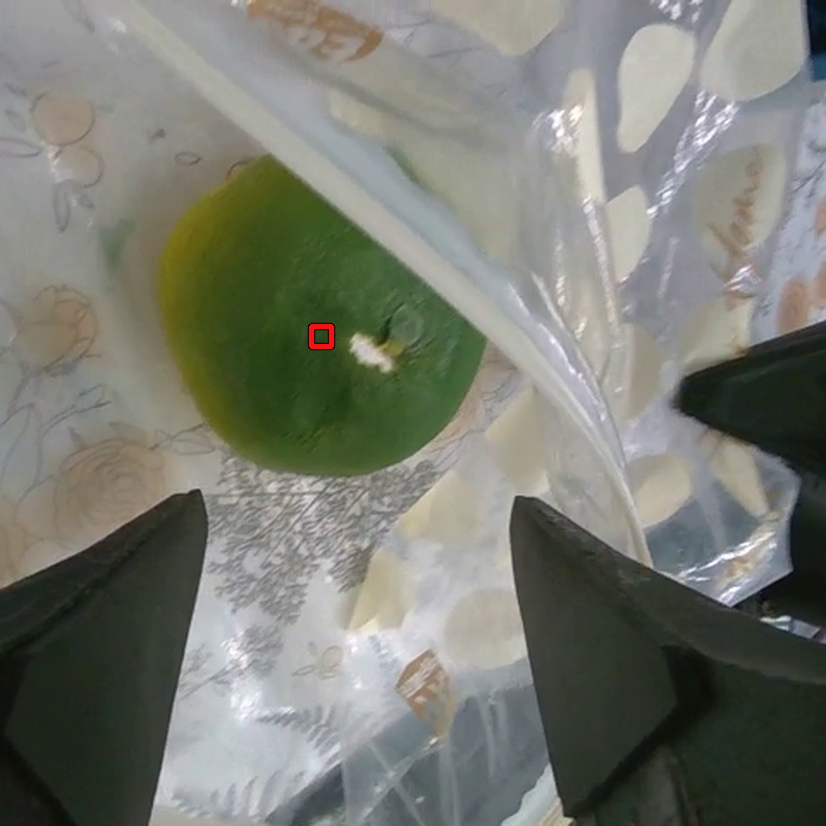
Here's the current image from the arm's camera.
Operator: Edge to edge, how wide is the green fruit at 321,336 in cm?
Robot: 5.3 cm
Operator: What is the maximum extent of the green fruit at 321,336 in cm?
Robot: 7.5 cm
